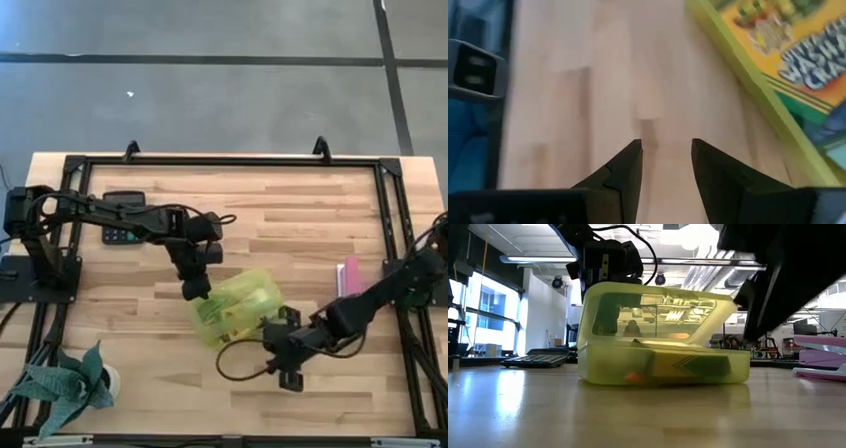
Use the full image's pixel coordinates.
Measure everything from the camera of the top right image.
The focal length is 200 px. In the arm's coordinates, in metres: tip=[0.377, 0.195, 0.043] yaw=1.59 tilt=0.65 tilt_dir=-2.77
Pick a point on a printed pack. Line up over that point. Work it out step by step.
Printed pack: pixel (796, 50)
Where the gripper would land: (681, 151)
Gap right in the image ≈ 0.088 m
Gap up in the image ≈ 0.072 m
Image right, in the arm's axes = (cos(yaw), sin(yaw)) = (cos(1.59), sin(1.59)) = (-0.019, 1.000)
Image up, in the arm's axes = (-sin(yaw), cos(yaw)) = (-1.000, -0.019)
Move = gap right × image right + gap up × image up = 0.088 × (-0.019, 1.000) + 0.072 × (-1.000, -0.019) = (-0.074, 0.087) m
Target = tip + move = (0.377, 0.195) + (-0.074, 0.087) = (0.303, 0.282) m
Distance to move = √((-0.074)² + 0.087²) = 0.114 m
Already lined up (within 0.02 m)? 0.114 ≥ 0.02, so no
